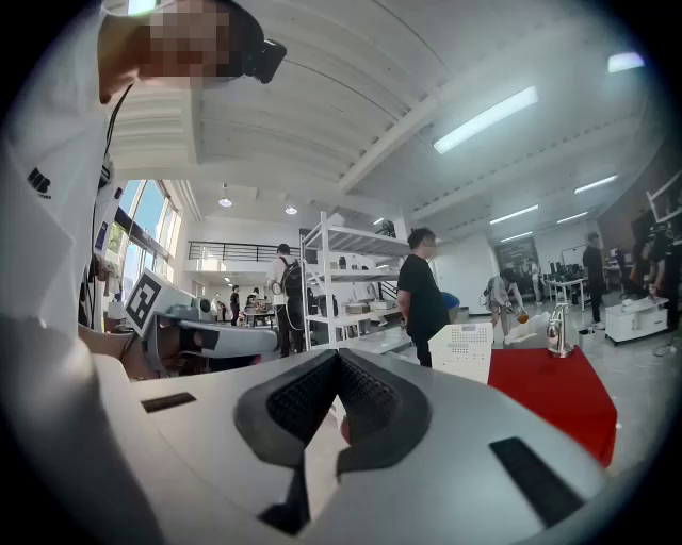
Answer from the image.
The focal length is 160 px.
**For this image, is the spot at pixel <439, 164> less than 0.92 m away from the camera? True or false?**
false

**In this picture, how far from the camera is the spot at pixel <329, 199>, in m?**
2.449 m

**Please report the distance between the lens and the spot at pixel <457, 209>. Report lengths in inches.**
125.7 in

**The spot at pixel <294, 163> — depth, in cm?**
188.8 cm

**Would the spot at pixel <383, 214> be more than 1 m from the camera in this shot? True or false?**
true

